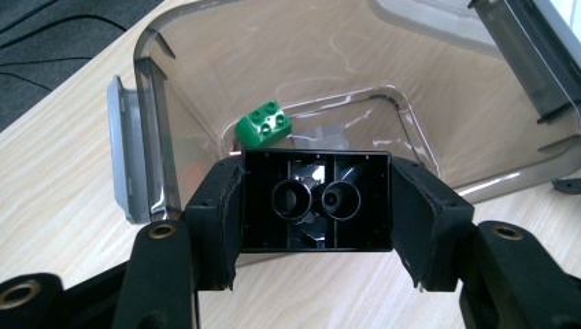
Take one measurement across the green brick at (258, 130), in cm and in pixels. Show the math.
True span ≈ 4.7 cm
Edge pixels: (242, 142), (284, 113)
Span in pixels = √((284 - 242)² + (142 - 113)²) = 51 px
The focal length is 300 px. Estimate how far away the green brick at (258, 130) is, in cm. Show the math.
Depth = focal length × true span / span in pixels = 300 × 4.7 / 51 = 27.6 cm
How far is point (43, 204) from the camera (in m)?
0.283
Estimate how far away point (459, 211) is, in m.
0.069
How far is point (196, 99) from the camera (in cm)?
24.3
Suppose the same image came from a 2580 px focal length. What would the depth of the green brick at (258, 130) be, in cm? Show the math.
Depth = focal length × true span / span in pixels = 2580 × 4.7 / 51 = 237.8 cm
